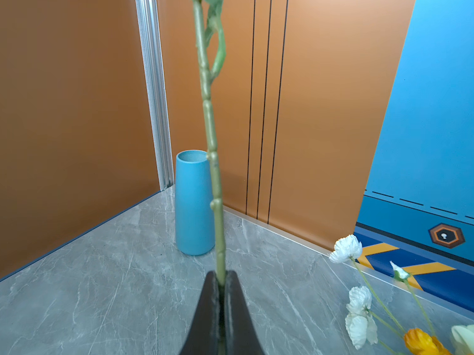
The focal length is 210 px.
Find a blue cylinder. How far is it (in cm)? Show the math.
Position in the image: (194, 219)
Edge pixels: (192, 150), (195, 255)
Apparent span = √((195 − 192)² + (255 − 150)²) = 105 px
Physical span ≈ 22.1 cm
Distance = focal length × physical span / apparent span = 210 × 22.1 / 105 = 44.2 cm
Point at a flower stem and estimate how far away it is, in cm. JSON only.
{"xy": [383, 306], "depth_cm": 38.3}
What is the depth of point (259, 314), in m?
0.373
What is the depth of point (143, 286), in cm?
42.3
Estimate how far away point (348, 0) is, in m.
0.369
